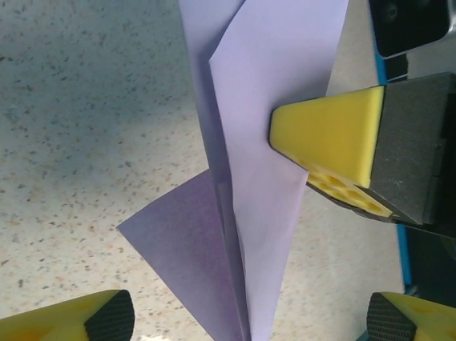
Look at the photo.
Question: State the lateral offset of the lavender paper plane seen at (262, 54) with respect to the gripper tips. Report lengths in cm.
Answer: right: 0.4 cm

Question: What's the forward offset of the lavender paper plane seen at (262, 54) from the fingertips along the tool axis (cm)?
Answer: 5.1 cm

